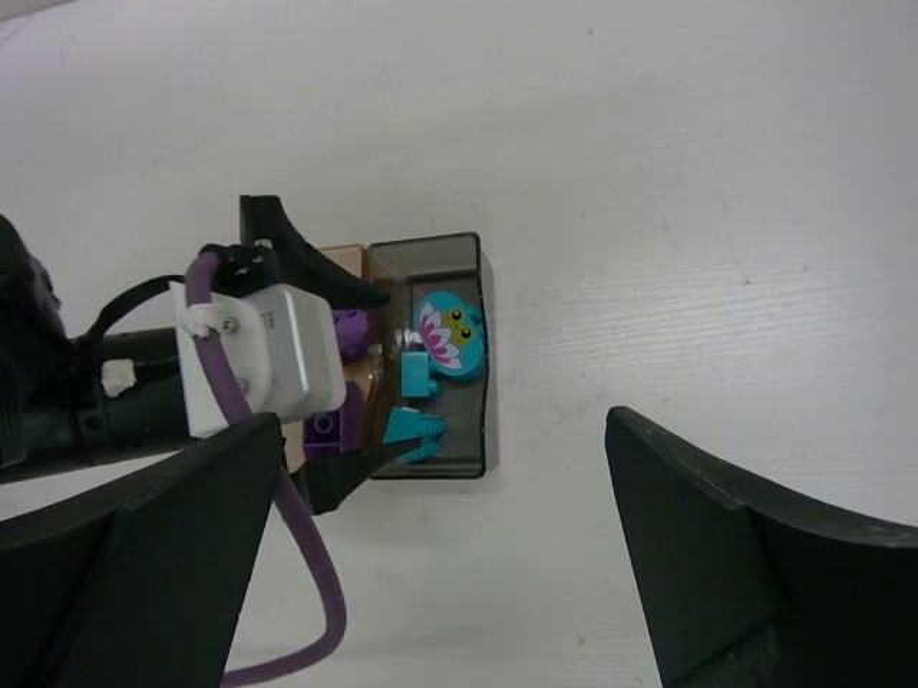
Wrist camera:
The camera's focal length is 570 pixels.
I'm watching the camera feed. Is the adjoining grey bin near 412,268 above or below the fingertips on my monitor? above
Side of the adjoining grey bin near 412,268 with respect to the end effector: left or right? left
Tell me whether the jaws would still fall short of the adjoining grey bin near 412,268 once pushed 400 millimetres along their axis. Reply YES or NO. NO
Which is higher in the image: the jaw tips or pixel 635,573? the jaw tips
